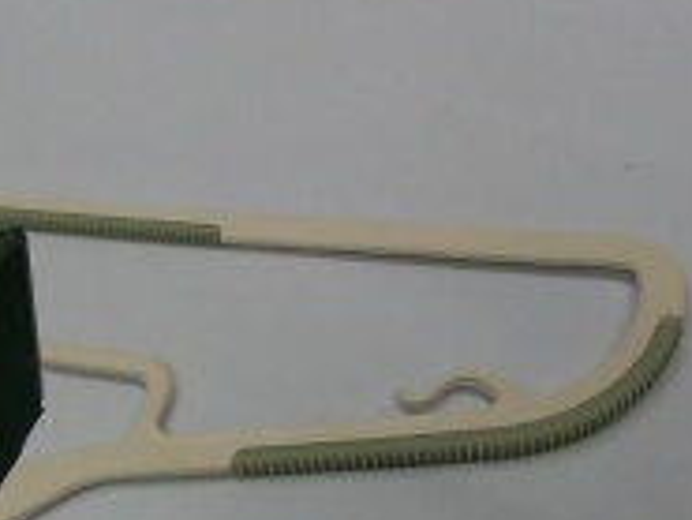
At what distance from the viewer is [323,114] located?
0.293 meters

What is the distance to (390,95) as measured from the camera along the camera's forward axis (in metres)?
0.298

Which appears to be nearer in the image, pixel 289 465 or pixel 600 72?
pixel 289 465

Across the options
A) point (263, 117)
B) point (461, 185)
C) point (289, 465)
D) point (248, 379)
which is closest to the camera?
point (289, 465)

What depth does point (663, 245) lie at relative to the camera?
0.779 ft

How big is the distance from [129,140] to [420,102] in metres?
0.107

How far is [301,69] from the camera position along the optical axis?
315mm

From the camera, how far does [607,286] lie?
0.750ft

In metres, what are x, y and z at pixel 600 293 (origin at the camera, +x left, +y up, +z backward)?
(-0.070, -0.009, -0.228)

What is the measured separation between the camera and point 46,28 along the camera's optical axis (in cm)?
35.4

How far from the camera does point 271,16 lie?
1.127 feet

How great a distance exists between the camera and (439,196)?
25.9cm

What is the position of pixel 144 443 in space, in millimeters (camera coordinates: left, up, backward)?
(51, -46, -204)

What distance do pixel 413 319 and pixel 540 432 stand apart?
4.7 cm

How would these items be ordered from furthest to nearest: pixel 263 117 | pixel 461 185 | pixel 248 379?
pixel 263 117
pixel 461 185
pixel 248 379

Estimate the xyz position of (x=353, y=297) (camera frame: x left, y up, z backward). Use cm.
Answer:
(-0.2, -1.0, -23.4)

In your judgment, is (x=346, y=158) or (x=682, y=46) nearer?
(x=346, y=158)

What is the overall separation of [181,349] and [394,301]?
2.40 inches

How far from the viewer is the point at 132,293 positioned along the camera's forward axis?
24.1 centimetres

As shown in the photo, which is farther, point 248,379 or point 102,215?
point 102,215

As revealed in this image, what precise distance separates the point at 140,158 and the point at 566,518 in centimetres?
18.2

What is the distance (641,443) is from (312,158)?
13.8cm

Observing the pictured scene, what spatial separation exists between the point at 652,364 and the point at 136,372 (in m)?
0.134
